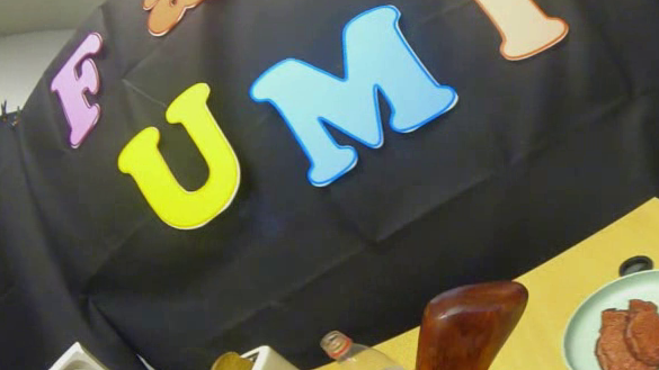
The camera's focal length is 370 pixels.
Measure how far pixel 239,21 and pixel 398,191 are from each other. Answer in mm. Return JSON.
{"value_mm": 575}
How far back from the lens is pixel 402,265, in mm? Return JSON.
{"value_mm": 755}
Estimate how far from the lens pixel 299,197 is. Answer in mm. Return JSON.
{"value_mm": 781}
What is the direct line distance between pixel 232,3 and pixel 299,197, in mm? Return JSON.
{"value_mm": 548}
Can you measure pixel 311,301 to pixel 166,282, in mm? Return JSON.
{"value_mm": 419}
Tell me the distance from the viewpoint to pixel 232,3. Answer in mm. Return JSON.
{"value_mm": 738}
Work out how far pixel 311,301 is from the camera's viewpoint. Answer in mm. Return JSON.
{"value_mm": 829}
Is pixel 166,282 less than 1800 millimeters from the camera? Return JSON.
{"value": true}
